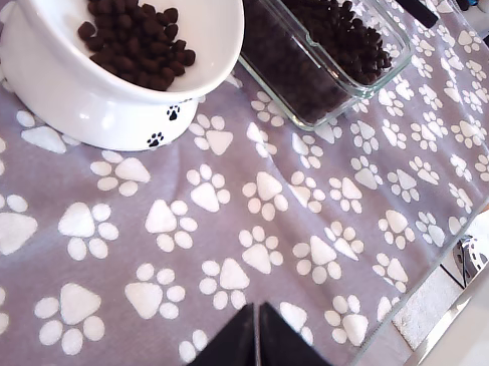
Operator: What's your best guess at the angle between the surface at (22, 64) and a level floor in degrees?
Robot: 77 deg
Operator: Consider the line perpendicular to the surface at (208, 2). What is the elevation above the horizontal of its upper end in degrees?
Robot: 34 deg
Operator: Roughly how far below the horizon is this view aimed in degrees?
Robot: 47 deg
